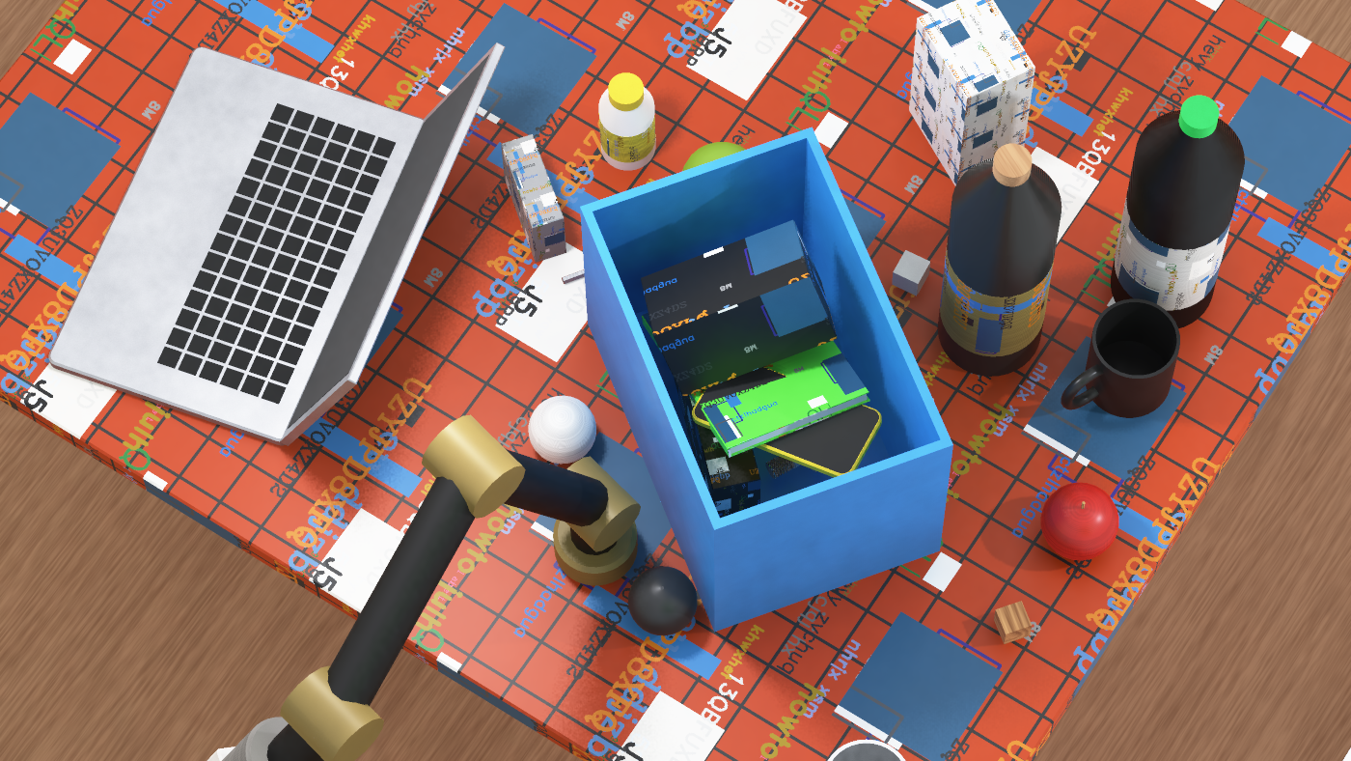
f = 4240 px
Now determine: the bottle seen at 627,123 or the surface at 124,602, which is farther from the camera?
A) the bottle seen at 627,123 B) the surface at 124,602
B
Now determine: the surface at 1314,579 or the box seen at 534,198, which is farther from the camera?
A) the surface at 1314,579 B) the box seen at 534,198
A
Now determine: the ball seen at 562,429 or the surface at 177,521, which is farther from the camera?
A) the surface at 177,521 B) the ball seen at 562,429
A
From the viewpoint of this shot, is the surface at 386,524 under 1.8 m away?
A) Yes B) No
B
